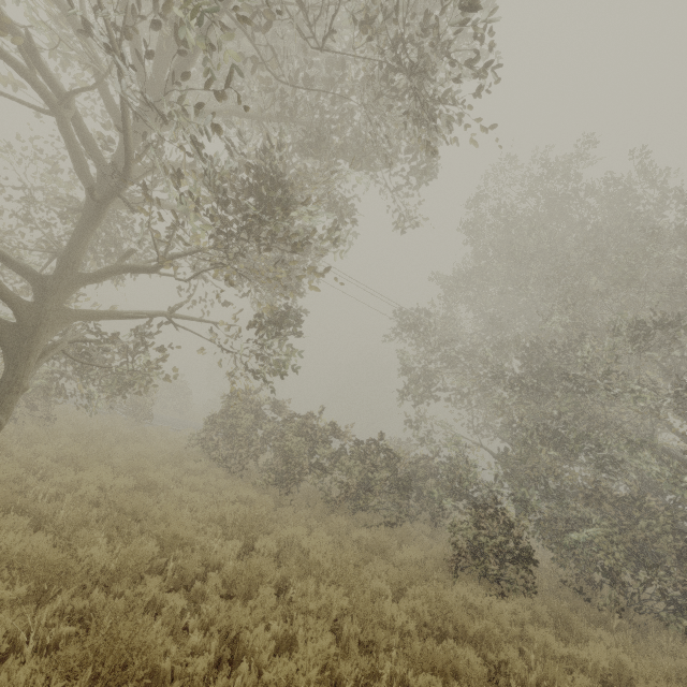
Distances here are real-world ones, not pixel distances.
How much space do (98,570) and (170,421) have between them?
20453 mm

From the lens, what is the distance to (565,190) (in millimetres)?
12711

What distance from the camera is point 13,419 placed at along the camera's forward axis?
11.1 meters

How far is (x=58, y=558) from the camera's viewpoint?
4.09 m

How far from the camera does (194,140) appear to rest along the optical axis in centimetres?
461

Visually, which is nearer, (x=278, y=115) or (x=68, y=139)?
(x=68, y=139)

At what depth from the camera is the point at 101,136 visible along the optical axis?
740 centimetres

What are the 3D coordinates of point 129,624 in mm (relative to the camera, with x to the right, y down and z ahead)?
(-2052, 2689, 3291)

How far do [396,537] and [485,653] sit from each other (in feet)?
16.1

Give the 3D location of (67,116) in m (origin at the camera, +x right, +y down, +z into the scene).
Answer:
(-5.01, -4.11, 6.22)

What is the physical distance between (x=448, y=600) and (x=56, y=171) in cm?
1363

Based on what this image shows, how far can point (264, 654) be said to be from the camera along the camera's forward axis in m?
4.05

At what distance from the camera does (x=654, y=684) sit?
17.2ft

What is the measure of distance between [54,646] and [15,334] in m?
5.13

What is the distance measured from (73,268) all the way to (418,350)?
42.8ft

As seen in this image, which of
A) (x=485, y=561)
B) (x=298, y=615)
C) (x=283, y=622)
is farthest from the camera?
(x=485, y=561)

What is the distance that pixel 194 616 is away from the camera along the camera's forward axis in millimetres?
4840

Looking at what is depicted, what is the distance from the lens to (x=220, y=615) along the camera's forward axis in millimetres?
4449

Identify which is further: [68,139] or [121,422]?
[121,422]

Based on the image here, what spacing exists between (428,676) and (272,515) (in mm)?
6173

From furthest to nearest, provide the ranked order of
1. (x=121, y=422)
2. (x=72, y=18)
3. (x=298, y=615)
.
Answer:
(x=121, y=422), (x=72, y=18), (x=298, y=615)

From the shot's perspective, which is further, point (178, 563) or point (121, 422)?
point (121, 422)

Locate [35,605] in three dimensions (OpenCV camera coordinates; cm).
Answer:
(-344, 294, 385)
